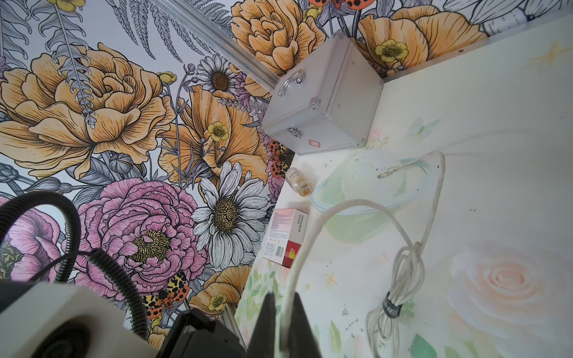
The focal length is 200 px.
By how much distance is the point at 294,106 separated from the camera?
0.431 metres

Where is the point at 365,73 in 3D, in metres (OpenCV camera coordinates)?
(0.182, -0.229, 0.434)

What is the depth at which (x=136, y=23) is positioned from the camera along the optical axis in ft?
1.676

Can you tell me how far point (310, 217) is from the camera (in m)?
0.514

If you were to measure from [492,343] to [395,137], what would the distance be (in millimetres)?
308

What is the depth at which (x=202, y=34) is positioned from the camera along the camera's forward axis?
0.569m

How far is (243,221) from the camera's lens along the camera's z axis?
0.693 m

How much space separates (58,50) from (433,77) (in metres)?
0.796

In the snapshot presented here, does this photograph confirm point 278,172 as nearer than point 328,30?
No

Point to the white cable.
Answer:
(340,205)

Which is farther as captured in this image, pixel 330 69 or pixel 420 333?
pixel 330 69

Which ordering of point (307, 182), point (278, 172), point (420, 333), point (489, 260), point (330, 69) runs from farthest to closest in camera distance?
point (278, 172), point (307, 182), point (330, 69), point (420, 333), point (489, 260)

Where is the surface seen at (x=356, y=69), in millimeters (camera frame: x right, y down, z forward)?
(158, -229, 420)

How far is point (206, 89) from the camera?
601 mm

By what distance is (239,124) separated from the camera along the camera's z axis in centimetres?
65.6

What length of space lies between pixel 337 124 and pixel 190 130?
0.424m

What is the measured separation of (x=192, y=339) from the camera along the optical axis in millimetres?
119

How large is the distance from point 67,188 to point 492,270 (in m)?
0.794
